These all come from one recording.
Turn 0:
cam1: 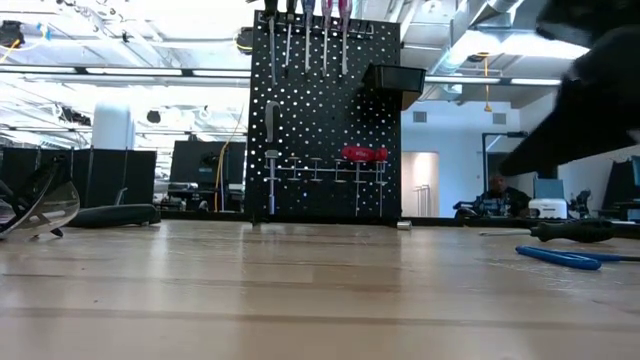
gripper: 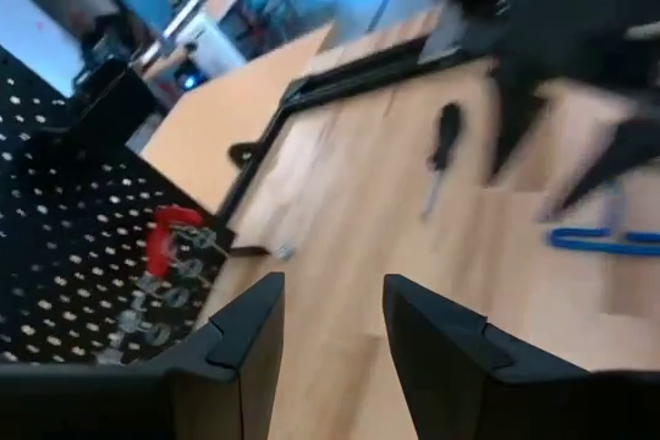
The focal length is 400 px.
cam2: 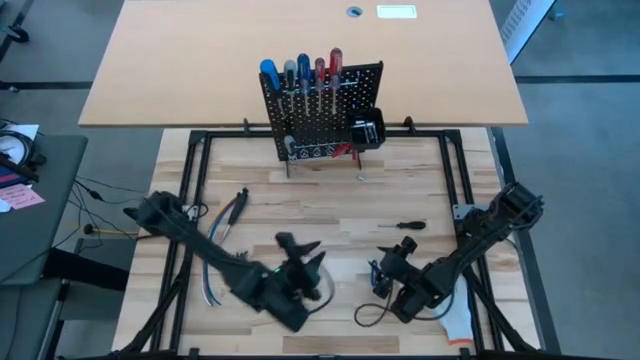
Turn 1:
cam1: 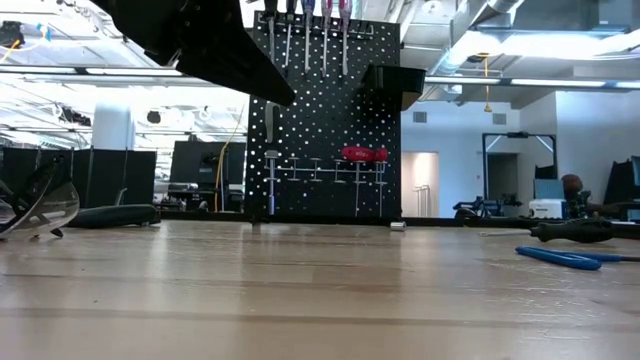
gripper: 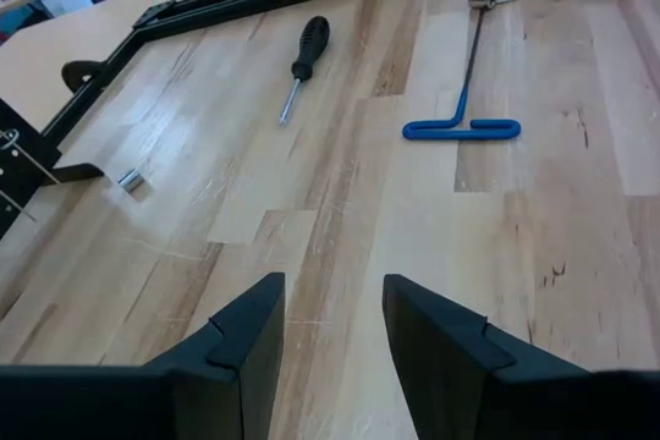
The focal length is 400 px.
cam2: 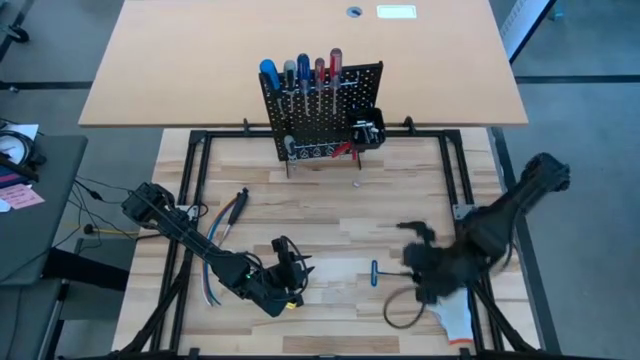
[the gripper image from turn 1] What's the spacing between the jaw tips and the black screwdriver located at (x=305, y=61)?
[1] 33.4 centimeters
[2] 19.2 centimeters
1
